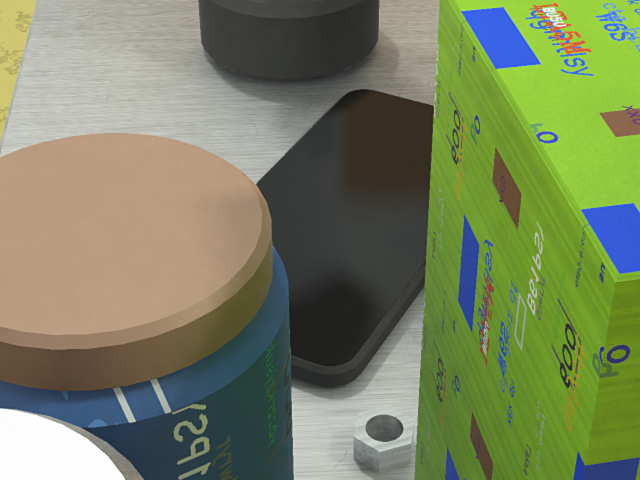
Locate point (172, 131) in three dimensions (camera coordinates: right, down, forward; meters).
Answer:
(-0.057, -0.042, 0.505)

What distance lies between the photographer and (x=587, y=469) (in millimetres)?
205

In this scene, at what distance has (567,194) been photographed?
19.9cm

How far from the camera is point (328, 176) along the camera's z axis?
0.47 meters

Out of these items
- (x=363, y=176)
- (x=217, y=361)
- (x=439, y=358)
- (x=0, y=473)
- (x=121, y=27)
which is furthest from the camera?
(x=121, y=27)

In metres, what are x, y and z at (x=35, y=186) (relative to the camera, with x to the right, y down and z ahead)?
(-0.064, -0.012, 0.295)

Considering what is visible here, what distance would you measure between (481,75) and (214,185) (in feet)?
0.27

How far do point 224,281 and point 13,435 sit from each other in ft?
0.20

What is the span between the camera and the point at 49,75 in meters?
0.54

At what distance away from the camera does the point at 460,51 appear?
24.7 cm

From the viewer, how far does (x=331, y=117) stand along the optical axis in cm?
49.6

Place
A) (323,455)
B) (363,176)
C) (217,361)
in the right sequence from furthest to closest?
1. (363,176)
2. (323,455)
3. (217,361)

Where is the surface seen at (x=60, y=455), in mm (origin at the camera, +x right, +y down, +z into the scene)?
(-43, 36, 218)

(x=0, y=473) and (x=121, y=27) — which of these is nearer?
(x=0, y=473)

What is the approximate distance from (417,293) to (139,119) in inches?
5.96

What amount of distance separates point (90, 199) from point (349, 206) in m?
0.17

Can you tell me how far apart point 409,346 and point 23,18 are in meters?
1.59

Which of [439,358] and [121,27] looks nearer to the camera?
[439,358]

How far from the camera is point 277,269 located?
0.30m

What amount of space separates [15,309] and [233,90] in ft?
0.92

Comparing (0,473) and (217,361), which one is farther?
(217,361)

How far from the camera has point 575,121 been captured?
21.5 cm

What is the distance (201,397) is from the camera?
26.8 cm
